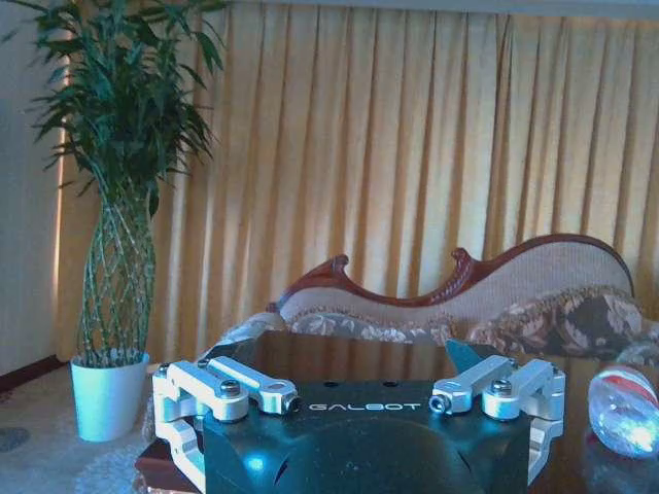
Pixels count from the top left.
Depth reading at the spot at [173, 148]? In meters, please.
About 1.96 m
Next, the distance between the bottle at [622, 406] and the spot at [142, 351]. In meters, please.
About 1.96 m
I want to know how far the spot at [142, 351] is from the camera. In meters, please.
About 1.93 m
